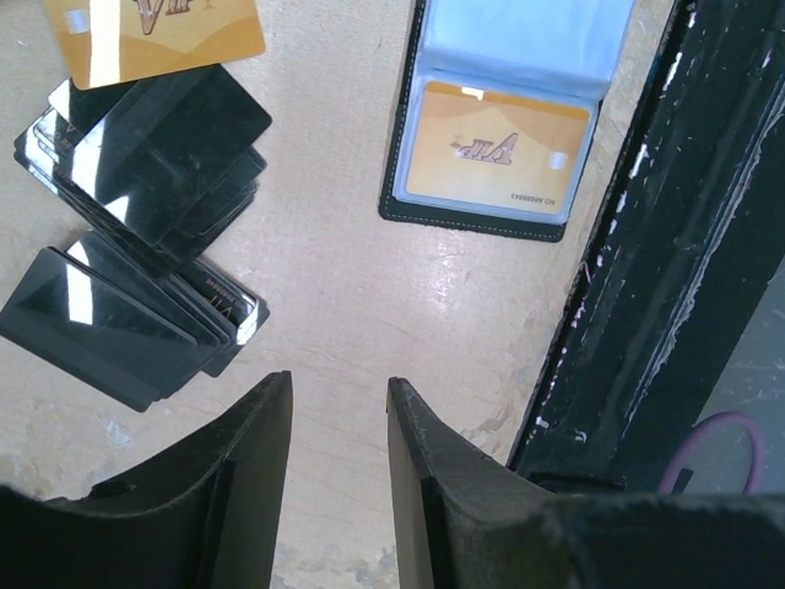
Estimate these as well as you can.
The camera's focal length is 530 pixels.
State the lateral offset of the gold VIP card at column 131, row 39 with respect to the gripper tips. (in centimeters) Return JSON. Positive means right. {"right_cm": -9.4}
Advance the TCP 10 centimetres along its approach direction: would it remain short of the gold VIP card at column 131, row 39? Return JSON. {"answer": true}
